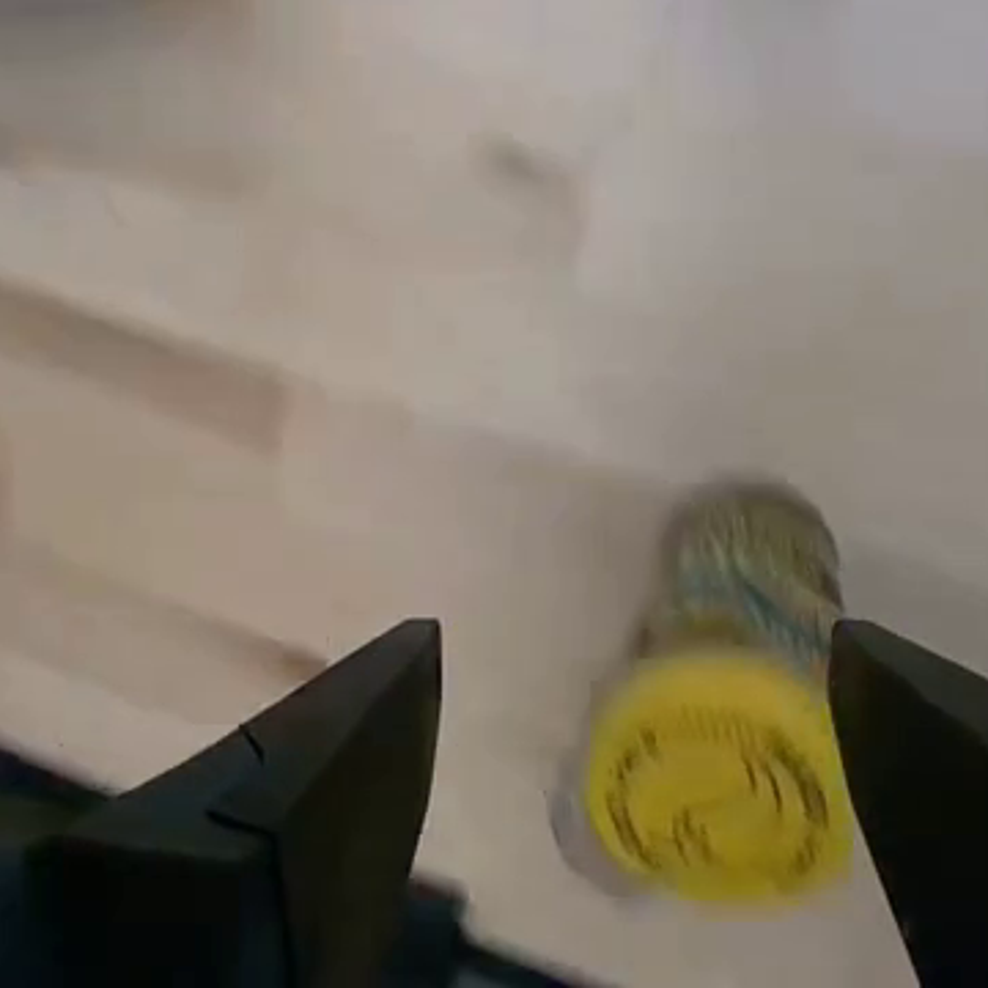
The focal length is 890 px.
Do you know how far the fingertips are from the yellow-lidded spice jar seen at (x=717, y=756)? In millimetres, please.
49 millimetres.
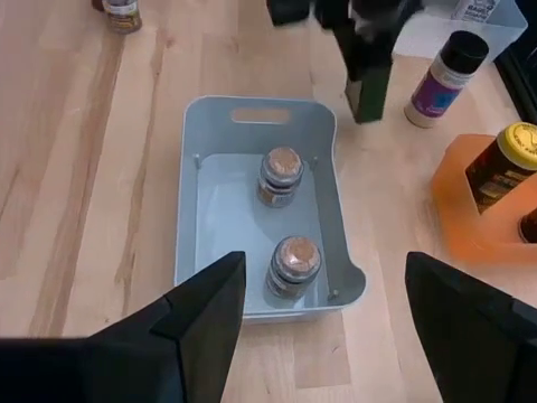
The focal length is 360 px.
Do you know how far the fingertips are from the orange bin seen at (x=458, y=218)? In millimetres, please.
296 millimetres.
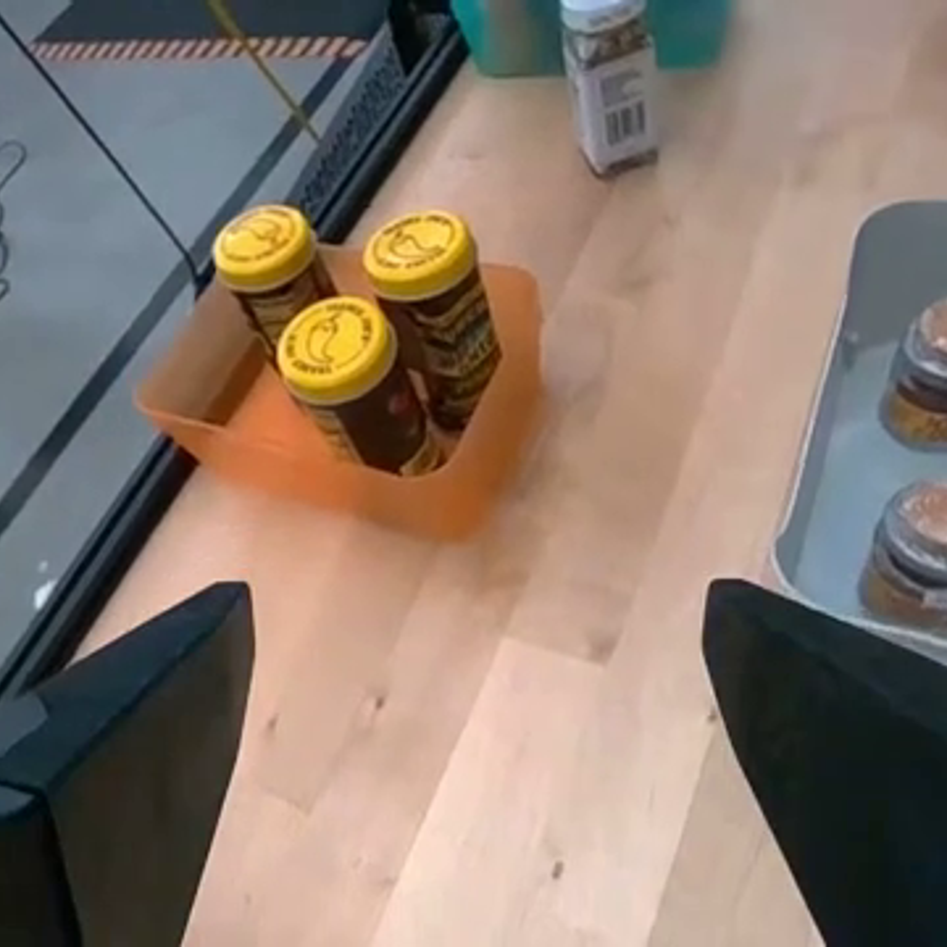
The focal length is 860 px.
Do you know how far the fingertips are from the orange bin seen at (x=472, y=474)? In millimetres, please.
277 millimetres.
